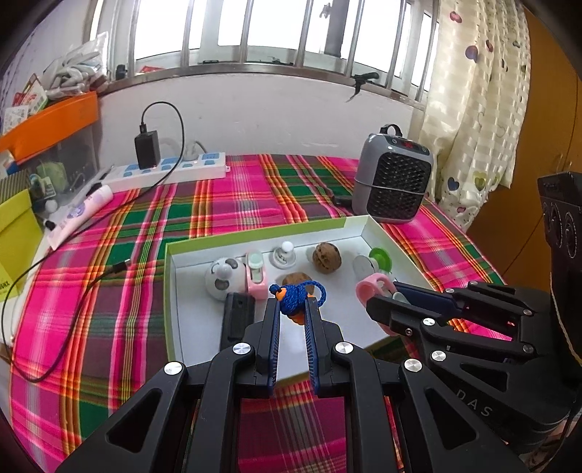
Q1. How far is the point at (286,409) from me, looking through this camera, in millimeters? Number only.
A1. 134

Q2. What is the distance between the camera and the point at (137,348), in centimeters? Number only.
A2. 14.6

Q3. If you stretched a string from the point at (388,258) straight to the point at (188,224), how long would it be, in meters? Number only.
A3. 0.247

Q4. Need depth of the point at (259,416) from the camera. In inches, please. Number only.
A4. 5.0

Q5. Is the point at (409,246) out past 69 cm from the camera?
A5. No

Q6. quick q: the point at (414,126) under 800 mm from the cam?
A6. Yes

